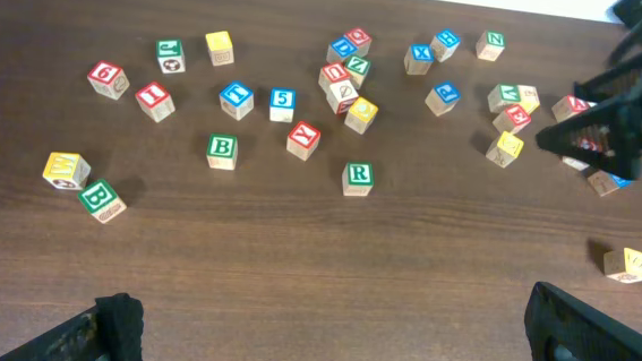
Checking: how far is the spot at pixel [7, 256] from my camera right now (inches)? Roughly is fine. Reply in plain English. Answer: The depth of the spot at pixel [7, 256] is 15 in.
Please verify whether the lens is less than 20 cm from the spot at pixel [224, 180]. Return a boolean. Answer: False
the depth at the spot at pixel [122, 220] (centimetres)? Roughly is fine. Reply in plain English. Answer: The camera is separated from the spot at pixel [122, 220] by 40 cm.
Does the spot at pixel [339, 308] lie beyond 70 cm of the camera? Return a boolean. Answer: False
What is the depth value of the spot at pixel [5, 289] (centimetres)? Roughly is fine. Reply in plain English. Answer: The spot at pixel [5, 289] sits 36 cm from the camera.
